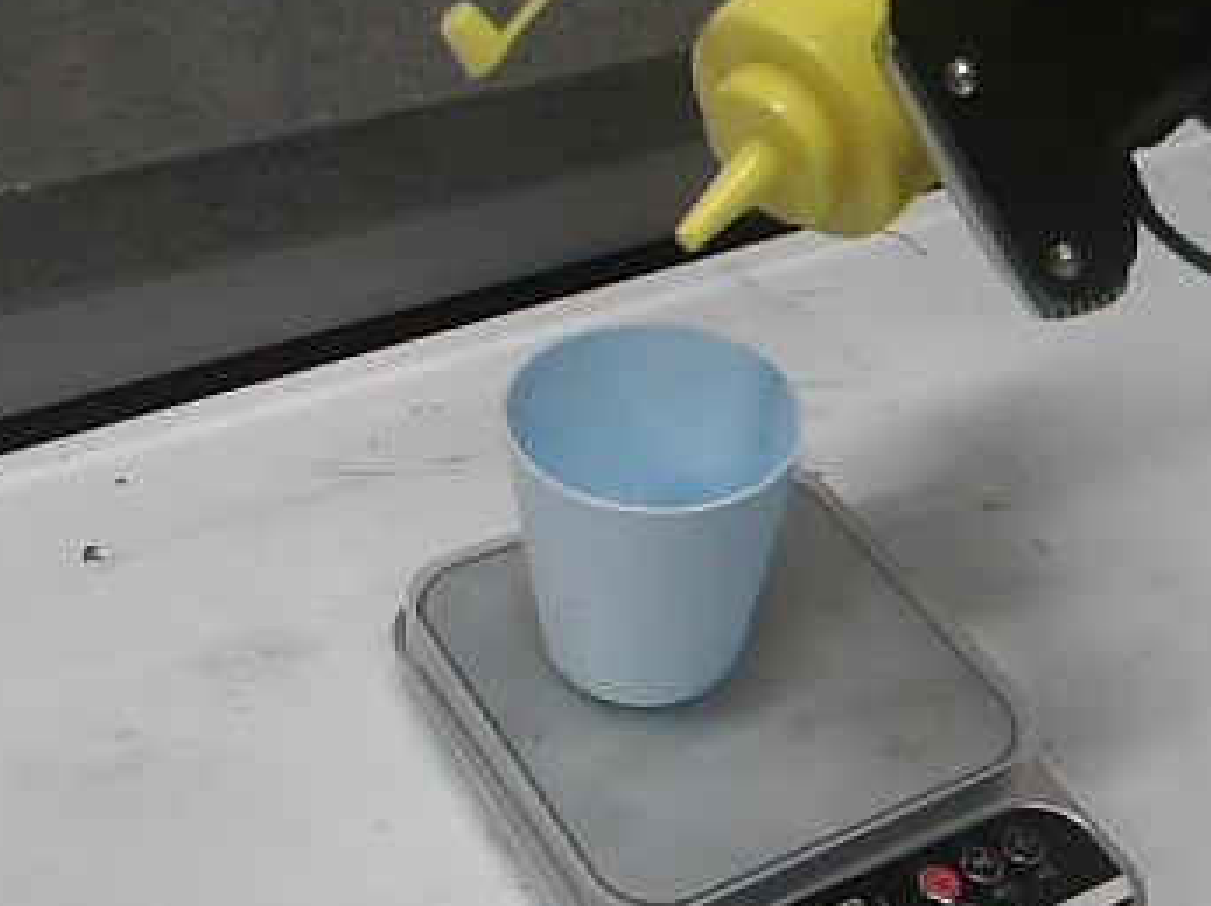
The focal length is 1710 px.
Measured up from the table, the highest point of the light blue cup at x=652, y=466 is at 0.122 m.
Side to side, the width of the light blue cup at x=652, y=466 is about 0.064 m.
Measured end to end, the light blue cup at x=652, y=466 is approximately 0.101 m.
